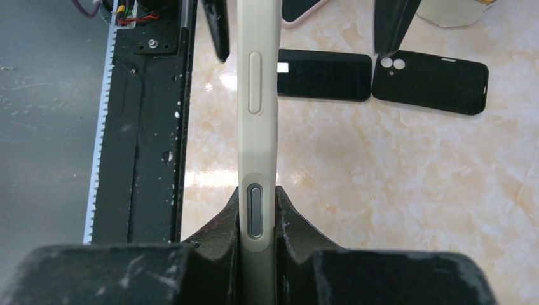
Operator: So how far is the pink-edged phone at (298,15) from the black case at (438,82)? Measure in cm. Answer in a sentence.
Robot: The actual distance between the pink-edged phone at (298,15) and the black case at (438,82) is close to 22.7 cm.
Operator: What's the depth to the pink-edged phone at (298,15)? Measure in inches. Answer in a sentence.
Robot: The pink-edged phone at (298,15) is at a depth of 16.3 in.
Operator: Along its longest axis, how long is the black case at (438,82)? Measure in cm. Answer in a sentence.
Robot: Measured along its longest side, the black case at (438,82) is about 15.5 cm.
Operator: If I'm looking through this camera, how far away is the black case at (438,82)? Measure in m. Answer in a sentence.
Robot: From where the picture was taken, the black case at (438,82) is about 0.386 m away.
